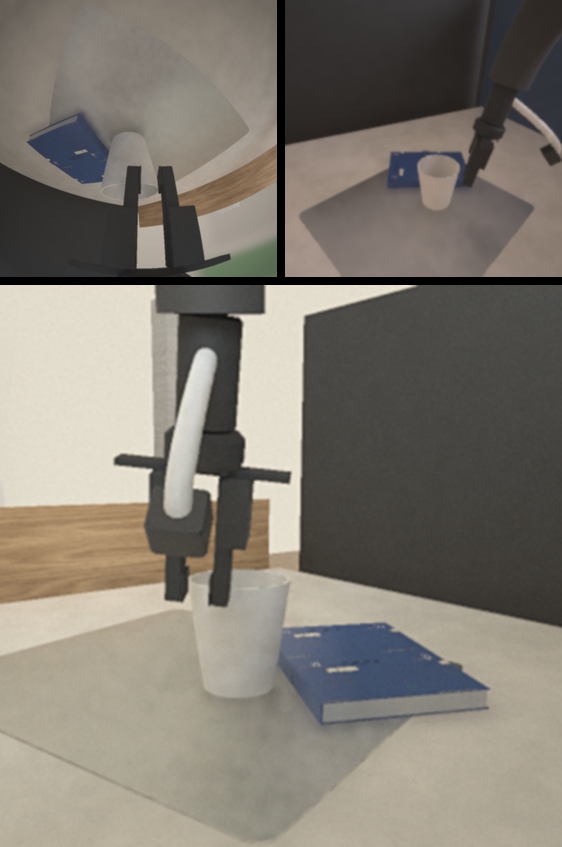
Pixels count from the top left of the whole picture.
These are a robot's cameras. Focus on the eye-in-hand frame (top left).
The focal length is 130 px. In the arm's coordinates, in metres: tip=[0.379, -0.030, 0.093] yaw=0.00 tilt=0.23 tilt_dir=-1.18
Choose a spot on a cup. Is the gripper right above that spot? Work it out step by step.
Cup: at (123, 157)
Spot straight below the gripper: (142, 116)
Gap right in the picture ~ -0.032 m
Gap up in the picture ~ -0.024 m
Picture right, in the arm's axes = (cos(yaw), sin(yaw)) = (cos(0.00), sin(0.00)) = (1.000, 0.000)
Picture up, in the arm's axes = (-sin(yaw), cos(yaw)) = (0.000, 1.000)
Move = gap right * picture right + gap up * picture up = -0.032 * (1.000, 0.000) + (-0.024) * (0.000, 1.000) = (-0.032, -0.024) m
Target = tip + move = (0.379, -0.030) + (-0.032, -0.024) = (0.347, -0.054) m
Length of the move = sqrt((-0.032)**2 + (-0.024)**2) = 0.040 m
Lined up (within 0.02 m)? 0.040 >= 0.02, so no
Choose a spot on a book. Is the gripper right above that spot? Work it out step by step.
Book: at (73, 149)
Spot straight below the gripper: (142, 116)
Gap right in the picture ~ -0.132 m
Gap up in the picture ~ -0.051 m
Picture right, in the arm's axes = (cos(yaw), sin(yaw)) = (cos(0.00), sin(0.00)) = (1.000, 0.000)
Picture up, in the arm's axes = (-sin(yaw), cos(yaw)) = (0.000, 1.000)
Move = gap right * picture right + gap up * picture up = -0.132 * (1.000, 0.000) + (-0.051) * (0.000, 1.000) = (-0.132, -0.051) m
Target = tip + move = (0.379, -0.030) + (-0.132, -0.051) = (0.247, -0.081) m
Length of the move = sqrt((-0.132)**2 + (-0.051)**2) = 0.142 m
Lined up (within 0.02 m)? 0.142 >= 0.02, so no
